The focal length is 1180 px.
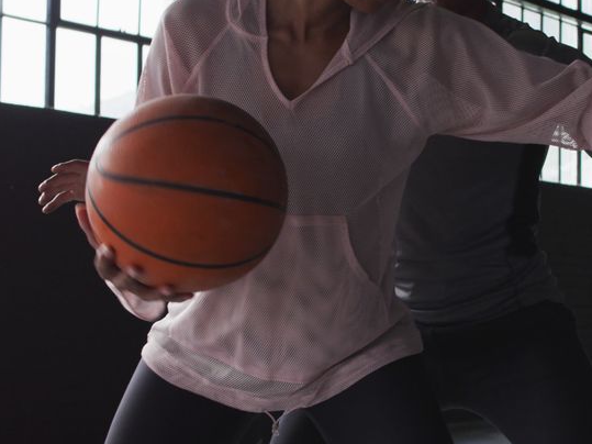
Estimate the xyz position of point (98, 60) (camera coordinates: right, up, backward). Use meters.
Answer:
(-1.12, 0.91, -6.83)

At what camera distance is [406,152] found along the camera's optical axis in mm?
1893

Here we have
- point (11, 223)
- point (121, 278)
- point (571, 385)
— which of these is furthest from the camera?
point (11, 223)

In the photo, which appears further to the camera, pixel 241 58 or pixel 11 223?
pixel 11 223

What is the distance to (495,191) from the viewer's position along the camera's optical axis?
2328 mm

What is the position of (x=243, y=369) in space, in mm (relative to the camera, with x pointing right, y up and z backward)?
(-78, -221, -1786)

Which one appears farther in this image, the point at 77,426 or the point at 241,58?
the point at 77,426

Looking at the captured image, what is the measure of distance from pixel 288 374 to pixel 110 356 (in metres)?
5.07

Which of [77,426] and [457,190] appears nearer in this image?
[457,190]

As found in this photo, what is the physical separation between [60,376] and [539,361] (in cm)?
468

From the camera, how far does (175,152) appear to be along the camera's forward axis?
1.56 m

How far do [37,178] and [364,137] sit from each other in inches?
189

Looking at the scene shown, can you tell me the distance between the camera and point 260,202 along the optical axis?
1.57 meters

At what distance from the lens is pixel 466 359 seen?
2256 millimetres

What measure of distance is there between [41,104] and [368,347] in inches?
200

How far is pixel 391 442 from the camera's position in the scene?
175 centimetres

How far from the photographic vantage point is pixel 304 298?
5.85ft

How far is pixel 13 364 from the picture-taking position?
6.28 meters

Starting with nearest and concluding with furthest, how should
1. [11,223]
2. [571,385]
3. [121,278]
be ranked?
[121,278], [571,385], [11,223]

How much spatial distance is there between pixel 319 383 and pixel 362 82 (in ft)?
1.53

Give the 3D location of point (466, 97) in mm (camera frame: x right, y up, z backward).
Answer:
(272, 200, -1881)

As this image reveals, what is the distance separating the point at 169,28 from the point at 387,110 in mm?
360

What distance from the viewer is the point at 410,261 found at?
2.34 meters
